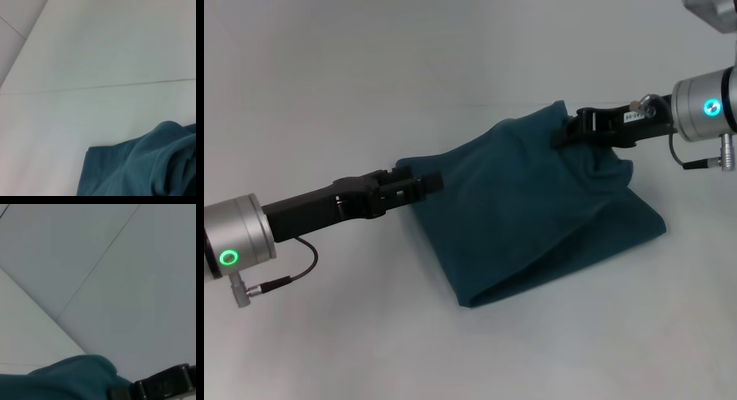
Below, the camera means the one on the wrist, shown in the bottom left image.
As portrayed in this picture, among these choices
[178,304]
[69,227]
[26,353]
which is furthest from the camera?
[69,227]

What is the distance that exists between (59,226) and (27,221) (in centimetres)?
12.2

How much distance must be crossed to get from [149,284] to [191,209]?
7.94 inches

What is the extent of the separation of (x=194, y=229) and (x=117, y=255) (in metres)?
0.20

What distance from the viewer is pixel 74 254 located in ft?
3.27

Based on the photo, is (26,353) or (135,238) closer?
(26,353)

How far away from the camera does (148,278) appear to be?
0.89 meters

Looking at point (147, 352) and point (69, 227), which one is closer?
point (147, 352)

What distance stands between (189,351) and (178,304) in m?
0.11

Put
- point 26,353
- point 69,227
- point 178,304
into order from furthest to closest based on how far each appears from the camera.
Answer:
1. point 69,227
2. point 178,304
3. point 26,353

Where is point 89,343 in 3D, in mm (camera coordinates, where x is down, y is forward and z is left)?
(108, 939, 23)

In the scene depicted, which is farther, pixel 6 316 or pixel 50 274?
pixel 50 274

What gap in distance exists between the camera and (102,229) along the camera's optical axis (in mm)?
965

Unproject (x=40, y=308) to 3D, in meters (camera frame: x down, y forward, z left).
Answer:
(0.018, 1.003, 0.162)

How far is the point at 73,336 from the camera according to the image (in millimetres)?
961

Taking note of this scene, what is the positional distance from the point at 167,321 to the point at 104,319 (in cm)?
16.3

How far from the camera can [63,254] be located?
101.3 centimetres

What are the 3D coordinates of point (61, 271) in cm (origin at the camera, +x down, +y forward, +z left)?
(-8.7, 100.8, 10.2)

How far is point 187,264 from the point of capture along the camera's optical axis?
2.800 ft

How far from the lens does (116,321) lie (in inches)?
35.96

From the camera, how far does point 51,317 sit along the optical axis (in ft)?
3.29

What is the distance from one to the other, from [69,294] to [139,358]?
26.2cm

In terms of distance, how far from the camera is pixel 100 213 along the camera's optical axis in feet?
3.20
